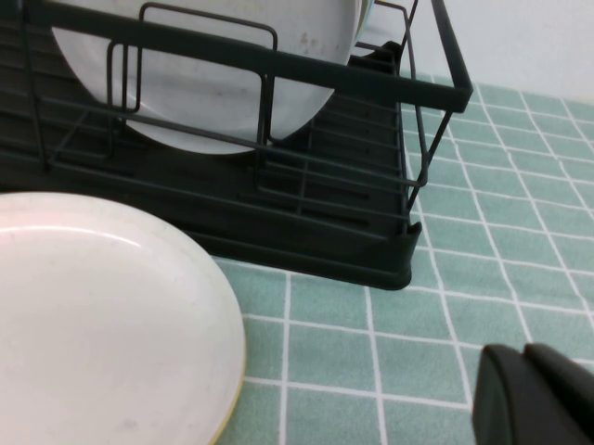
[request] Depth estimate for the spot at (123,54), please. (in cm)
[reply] 35.8 cm
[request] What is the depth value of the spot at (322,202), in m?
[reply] 0.366 m
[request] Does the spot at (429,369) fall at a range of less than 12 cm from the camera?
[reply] nope
